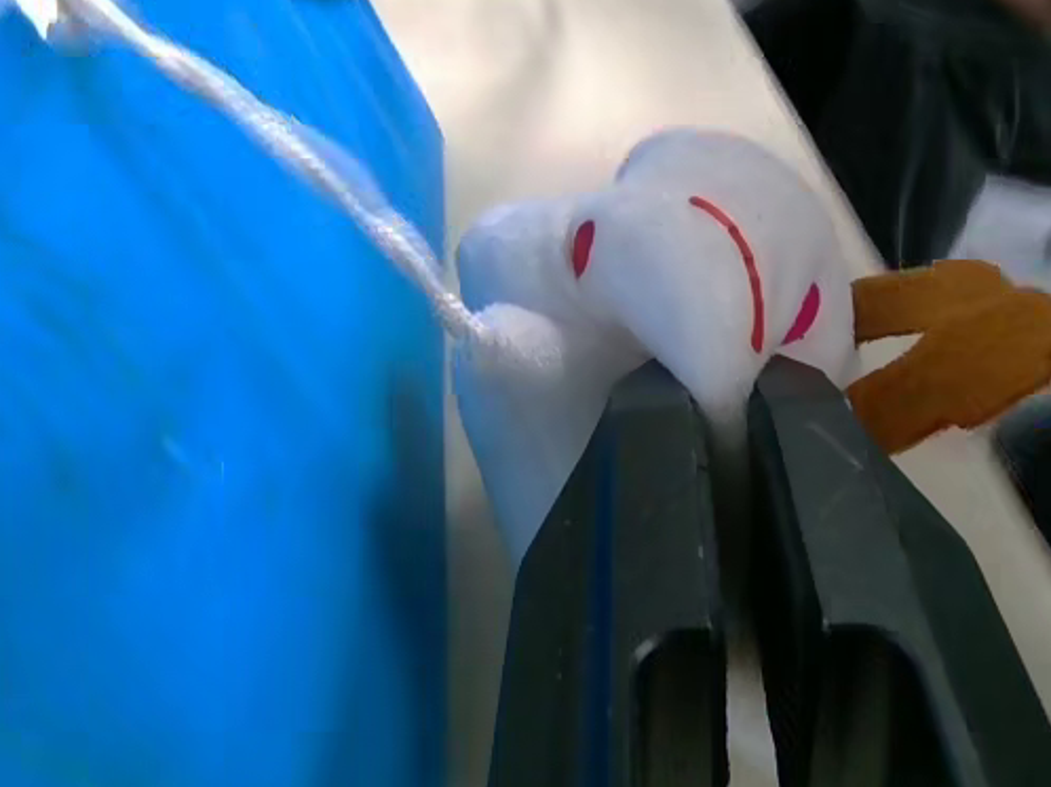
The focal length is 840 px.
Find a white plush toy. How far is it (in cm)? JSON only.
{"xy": [701, 266], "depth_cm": 8.3}
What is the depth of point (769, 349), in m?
0.085
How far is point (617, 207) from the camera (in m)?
0.094
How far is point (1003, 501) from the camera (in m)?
0.156
